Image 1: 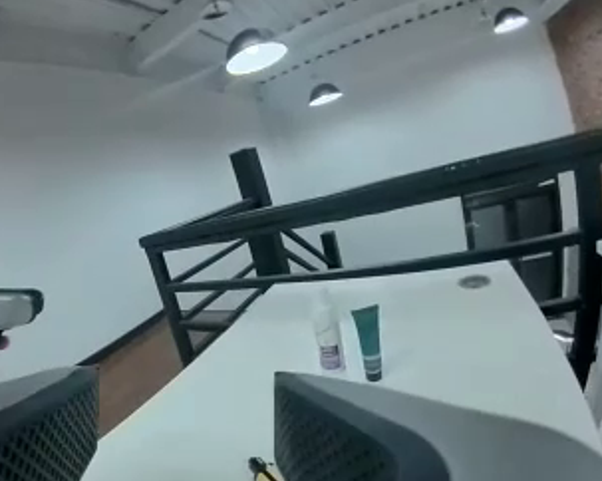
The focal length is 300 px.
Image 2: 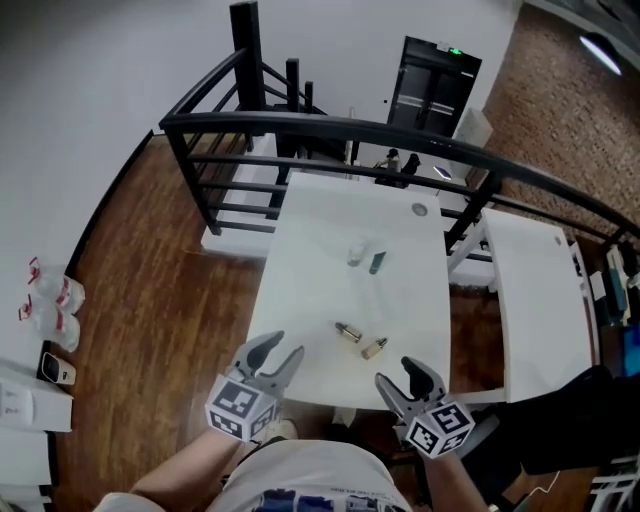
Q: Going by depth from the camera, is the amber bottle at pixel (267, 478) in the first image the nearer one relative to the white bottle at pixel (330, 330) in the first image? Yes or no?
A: Yes
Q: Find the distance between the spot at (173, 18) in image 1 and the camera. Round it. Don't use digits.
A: Two hundred thirty-four centimetres
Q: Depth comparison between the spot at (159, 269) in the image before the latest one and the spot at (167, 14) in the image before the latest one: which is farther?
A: The spot at (167, 14) in the image before the latest one
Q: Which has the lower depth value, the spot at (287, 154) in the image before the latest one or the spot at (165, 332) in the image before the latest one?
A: The spot at (165, 332) in the image before the latest one
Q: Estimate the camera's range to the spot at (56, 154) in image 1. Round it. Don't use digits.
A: One hundred eighty-three centimetres
